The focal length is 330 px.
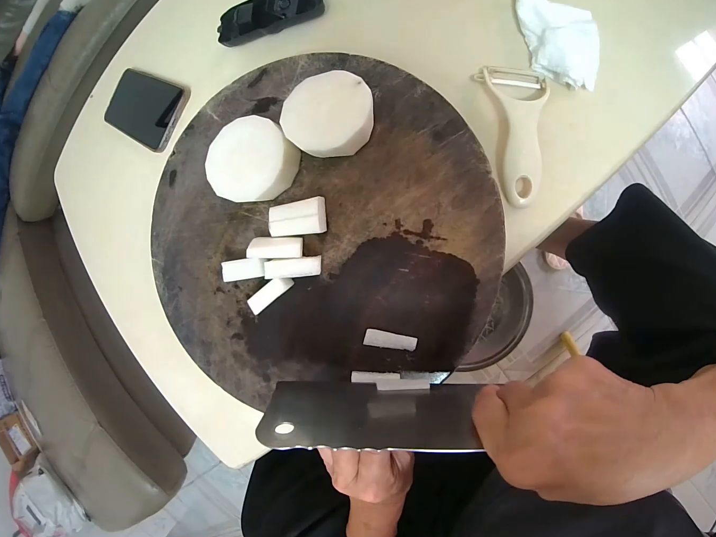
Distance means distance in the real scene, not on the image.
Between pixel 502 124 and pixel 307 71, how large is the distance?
16.4cm

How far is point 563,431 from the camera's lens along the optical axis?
0.11 m

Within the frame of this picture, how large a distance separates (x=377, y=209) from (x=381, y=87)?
93 millimetres

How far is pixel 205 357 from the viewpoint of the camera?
0.907 feet

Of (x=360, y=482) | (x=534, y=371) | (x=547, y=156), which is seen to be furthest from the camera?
(x=534, y=371)

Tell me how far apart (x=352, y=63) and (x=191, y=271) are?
0.716 feet

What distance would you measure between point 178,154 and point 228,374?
0.681 ft

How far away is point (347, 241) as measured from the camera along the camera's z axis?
0.24 meters

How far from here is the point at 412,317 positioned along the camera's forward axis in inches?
9.12

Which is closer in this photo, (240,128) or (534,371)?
(240,128)

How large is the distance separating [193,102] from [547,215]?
0.37 metres

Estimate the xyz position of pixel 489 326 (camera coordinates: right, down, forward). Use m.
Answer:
(0.300, 0.131, 0.700)

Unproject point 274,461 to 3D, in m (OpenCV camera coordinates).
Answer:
(-0.120, 0.256, 0.377)

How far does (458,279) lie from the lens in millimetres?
220

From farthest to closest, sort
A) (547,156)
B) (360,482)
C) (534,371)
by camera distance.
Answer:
(534,371) > (547,156) > (360,482)

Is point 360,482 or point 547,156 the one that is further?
point 547,156

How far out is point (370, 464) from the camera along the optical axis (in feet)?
0.65

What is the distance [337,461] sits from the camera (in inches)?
7.95

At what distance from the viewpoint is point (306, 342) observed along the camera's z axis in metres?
0.25

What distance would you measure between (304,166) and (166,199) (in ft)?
0.47

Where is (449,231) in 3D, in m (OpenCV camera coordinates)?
(0.062, -0.026, 0.219)

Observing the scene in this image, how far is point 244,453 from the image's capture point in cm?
33.6
